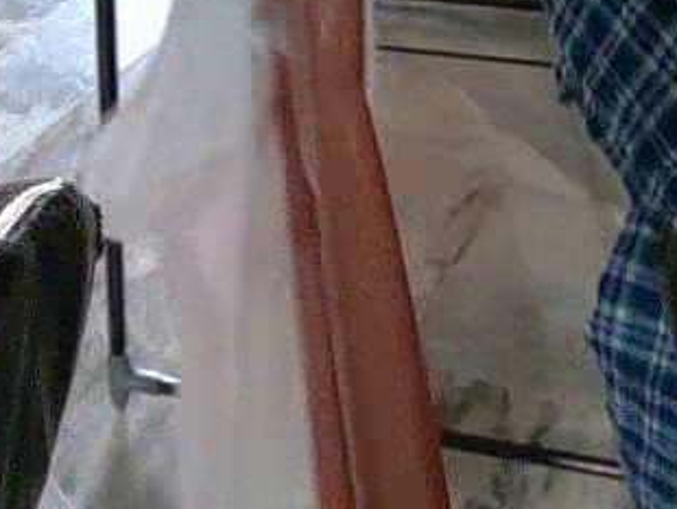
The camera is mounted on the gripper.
What's the straight distance from the surface at <409, 438> over to the surface at <158, 413>?
1: 264.5 cm
2: 83.9 cm
3: 148.9 cm
Answer:
2
How far is the surface at <516, 344> to the surface at <418, 422>?
1: 26.6 cm
2: 49.0 cm
3: 166.2 cm
4: 90.3 cm
Answer:
4
Depth ordering question: the surface at <49, 333> in front of the surface at <516, 344> relative to the camera?
1: Yes
2: No
Answer:
1
For this image, determine the depth of the surface at <409, 438>.
1: 5.3 cm
2: 2.9 cm
3: 1.6 cm
4: 9.7 cm
Answer:
4
From this vantage point, how far off is the surface at <418, 422>?
1: 14.0 cm
2: 6.8 cm
3: 20.1 cm
4: 9.8 cm
Answer:
4
camera to the surface at <499, 317> distance pls
1: 99.7 cm
2: 62.8 cm
3: 39.6 cm
4: 24.9 cm
Answer:
1
